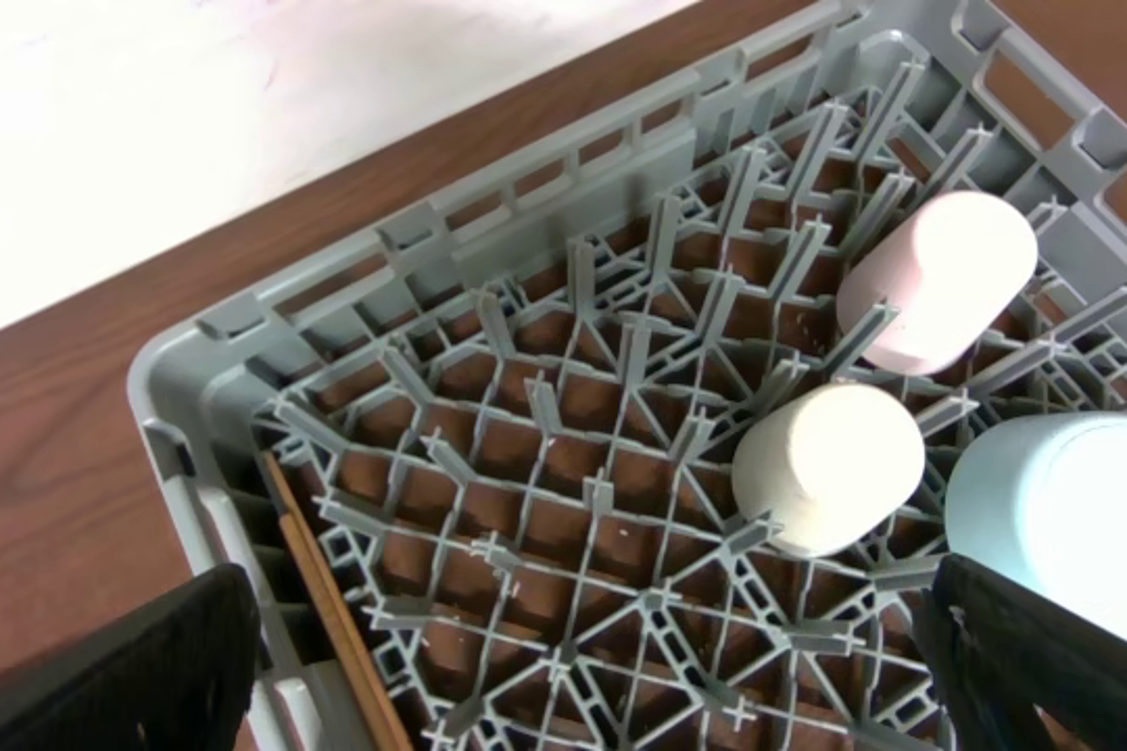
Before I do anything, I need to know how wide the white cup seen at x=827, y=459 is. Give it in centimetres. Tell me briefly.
About 7.6 cm, judging by the image.
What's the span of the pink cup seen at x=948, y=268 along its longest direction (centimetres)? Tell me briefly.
About 10.0 cm.
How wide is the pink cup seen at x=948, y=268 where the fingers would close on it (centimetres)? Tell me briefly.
6.2 cm
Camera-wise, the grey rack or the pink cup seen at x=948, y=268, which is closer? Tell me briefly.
Going with the pink cup.
